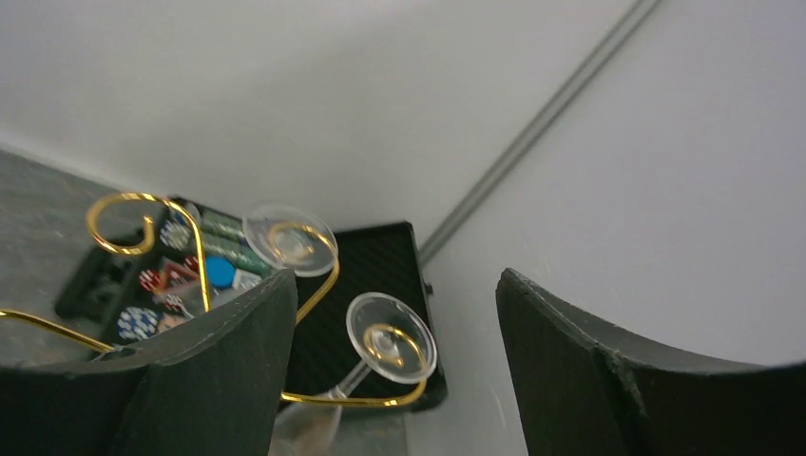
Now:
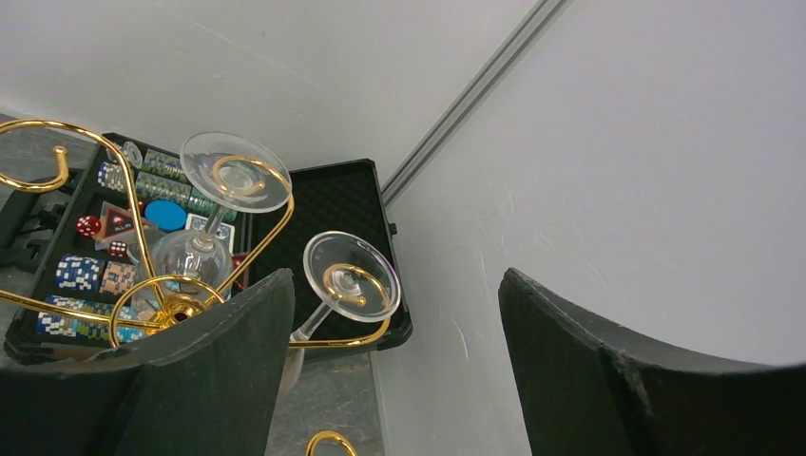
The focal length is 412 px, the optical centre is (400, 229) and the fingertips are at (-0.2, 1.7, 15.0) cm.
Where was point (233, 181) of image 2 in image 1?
[286, 246]
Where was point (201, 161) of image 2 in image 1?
[259, 228]
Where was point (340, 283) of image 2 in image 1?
[379, 343]
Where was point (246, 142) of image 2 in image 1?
[298, 210]
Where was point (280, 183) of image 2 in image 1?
[327, 248]
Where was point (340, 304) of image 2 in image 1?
[379, 364]
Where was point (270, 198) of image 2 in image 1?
[318, 262]
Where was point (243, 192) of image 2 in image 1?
[295, 256]
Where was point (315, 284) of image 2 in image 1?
[356, 343]
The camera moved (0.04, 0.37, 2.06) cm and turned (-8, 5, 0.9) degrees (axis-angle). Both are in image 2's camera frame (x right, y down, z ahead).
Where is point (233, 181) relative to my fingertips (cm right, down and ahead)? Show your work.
Same point in image 1: (286, 246)
Lens distortion: small
Without the rotation = (286, 246) rotated by (8, -5, -0.9) degrees = (246, 190)
Parallax in x = 246 - 233 = 13 px
Pixels from centre = 246 - 400 = -154 px
Depth = (focal length · move right - pixels from centre · move ahead) / parallax = (412 · 0.04 - (-154) · 2.06) / 13 = (16.48 - (-317.24)) / 13 = 333.72 / 13 = 25.7 cm
Right of the camera = (x - centre x) · depth / focal length = (233 - 400) · 25.7 / 412 = -10.4 cm
Down from the camera = (y - centre y) · depth / focal length = (181 - 229) · 25.7 / 412 = -3.0 cm
From the fingertips = (right, down, depth) - fingertips = (-10.4, -3.0, 25.7) - (-0.2, 1.7, 15.0) = (-10.2, -4.7, 10.7) cm
Between the fingers? no
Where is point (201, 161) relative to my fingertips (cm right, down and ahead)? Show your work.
Same point in image 1: (259, 228)
Lens distortion: small, but the parallax is too slight for a reliable depth
Depth by eye ≈ 24.4 cm
Right of the camera = (x - centre x) · depth / focal length = (201 - 400) · 24.4 / 412 = -11.8 cm
Down from the camera = (y - centre y) · depth / focal length = (161 - 229) · 24.4 / 412 = -4.0 cm
From the fingertips = (right, down, depth) - fingertips = (-11.8, -4.0, 24.4) - (-0.2, 1.7, 15.0) = (-11.6, -5.7, 9.4) cm
Between the fingers? no
